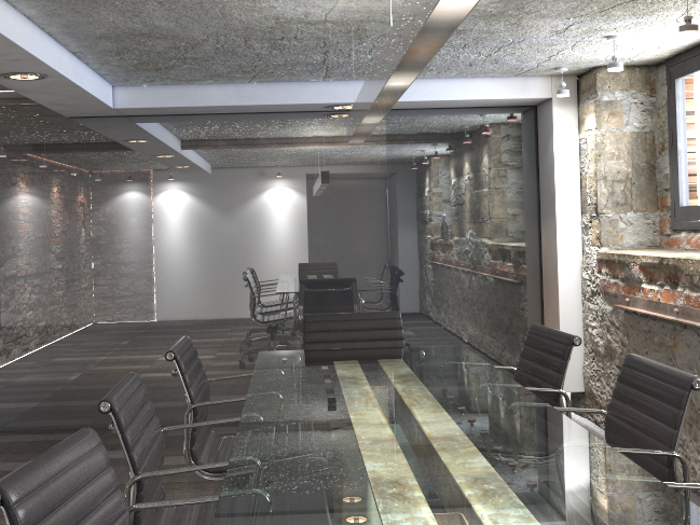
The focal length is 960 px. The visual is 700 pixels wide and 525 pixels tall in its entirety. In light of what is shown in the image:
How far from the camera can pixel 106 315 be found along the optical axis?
6180mm

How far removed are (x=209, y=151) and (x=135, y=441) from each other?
391cm

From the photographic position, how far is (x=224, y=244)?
6.21 meters

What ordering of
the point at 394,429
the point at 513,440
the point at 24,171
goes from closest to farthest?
the point at 513,440 → the point at 394,429 → the point at 24,171

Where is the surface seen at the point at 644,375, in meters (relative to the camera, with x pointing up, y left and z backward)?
(-0.33, -0.85, -2.80)

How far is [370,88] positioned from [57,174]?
371 centimetres

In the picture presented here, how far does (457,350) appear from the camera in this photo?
411 cm

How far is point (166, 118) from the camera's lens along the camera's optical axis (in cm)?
616

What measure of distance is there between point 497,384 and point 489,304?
3092 mm

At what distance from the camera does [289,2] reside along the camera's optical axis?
3.75 meters

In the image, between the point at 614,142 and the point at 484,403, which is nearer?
the point at 484,403

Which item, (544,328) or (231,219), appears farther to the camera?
(231,219)

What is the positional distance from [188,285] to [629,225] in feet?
9.08

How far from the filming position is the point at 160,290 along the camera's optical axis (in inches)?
244

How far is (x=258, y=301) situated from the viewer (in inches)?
245

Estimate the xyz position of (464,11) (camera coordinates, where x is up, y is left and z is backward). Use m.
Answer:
(0.45, -0.20, -1.68)

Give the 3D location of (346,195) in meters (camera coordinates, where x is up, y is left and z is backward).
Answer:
(0.44, 0.02, -6.24)

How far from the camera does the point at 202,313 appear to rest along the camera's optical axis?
6.21m

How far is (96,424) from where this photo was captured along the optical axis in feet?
20.3

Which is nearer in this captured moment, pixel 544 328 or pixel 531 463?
pixel 531 463

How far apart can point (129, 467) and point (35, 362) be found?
4.03 metres

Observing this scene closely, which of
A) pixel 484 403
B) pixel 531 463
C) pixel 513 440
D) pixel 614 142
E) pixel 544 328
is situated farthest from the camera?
pixel 614 142

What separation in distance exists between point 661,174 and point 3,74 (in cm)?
365
